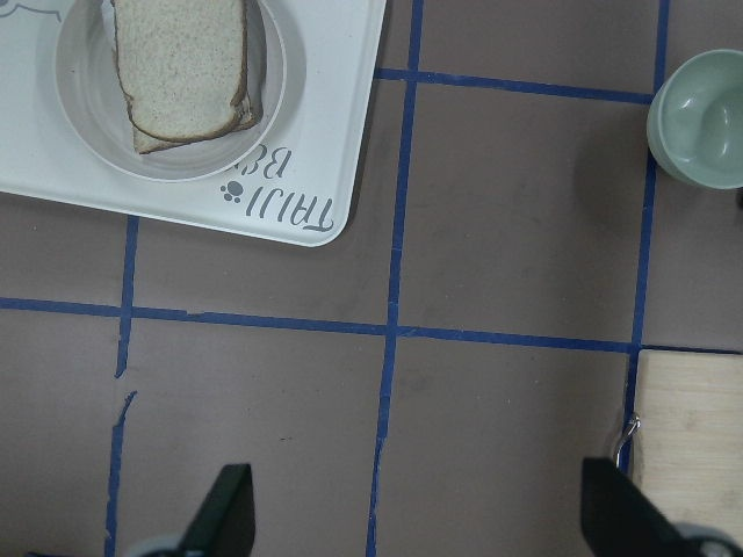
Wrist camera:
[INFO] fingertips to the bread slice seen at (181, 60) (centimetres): 41
